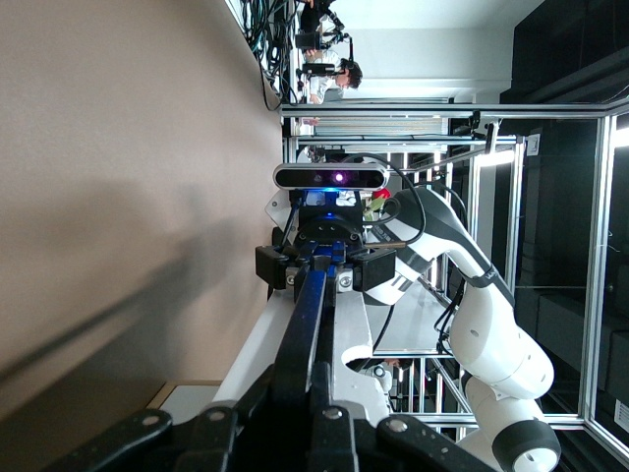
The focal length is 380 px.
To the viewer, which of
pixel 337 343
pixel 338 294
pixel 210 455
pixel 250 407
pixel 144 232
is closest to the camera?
pixel 210 455

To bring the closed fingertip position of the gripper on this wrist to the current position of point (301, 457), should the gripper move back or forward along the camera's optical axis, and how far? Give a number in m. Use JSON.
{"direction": "back", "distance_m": 0.039}

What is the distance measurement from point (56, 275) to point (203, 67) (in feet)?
1.330

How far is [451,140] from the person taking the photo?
78.36 inches

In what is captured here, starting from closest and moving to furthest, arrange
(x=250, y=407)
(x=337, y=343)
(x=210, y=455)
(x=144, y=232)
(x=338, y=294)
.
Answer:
1. (x=210, y=455)
2. (x=250, y=407)
3. (x=337, y=343)
4. (x=338, y=294)
5. (x=144, y=232)

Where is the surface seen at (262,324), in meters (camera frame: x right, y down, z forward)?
(-0.033, 0.051, 0.231)

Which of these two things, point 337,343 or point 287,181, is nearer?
point 337,343

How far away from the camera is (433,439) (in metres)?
0.103

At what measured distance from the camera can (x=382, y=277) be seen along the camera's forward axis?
0.320 metres

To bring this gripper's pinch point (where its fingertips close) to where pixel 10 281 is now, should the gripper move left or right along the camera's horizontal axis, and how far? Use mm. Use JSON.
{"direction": "left", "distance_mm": 161}

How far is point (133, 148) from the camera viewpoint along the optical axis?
34.5 centimetres

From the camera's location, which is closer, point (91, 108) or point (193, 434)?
point (193, 434)

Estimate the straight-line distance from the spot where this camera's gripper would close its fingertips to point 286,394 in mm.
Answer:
38

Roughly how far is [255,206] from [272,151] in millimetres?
373

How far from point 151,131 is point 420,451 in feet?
1.258

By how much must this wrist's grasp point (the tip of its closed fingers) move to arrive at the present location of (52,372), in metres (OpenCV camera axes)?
(-0.159, 0.022, 0.077)

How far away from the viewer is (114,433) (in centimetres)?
10.6

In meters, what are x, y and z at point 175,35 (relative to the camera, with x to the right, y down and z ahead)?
(-0.167, -0.240, 0.444)

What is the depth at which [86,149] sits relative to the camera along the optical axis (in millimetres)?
279

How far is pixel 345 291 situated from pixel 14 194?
21.5cm

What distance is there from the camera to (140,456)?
0.100m

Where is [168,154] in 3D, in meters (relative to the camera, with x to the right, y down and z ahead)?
(-0.167, -0.096, 0.425)

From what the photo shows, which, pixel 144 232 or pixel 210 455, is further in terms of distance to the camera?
pixel 144 232

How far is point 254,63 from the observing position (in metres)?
0.946

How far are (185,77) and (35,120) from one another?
0.912 feet

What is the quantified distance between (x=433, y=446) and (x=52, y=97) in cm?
28.8

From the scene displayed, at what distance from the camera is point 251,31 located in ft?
2.858
